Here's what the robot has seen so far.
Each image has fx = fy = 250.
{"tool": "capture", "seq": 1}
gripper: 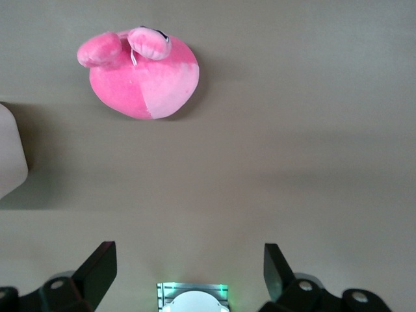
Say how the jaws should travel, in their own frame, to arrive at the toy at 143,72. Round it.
Left by 8 centimeters, up by 16 centimeters, forward by 22 centimeters.
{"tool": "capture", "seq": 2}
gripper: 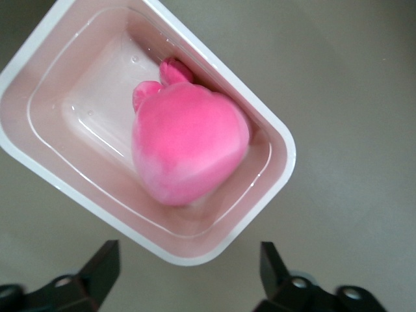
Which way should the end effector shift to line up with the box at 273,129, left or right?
Right.
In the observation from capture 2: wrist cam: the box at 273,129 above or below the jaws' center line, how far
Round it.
Up by 8 centimeters.
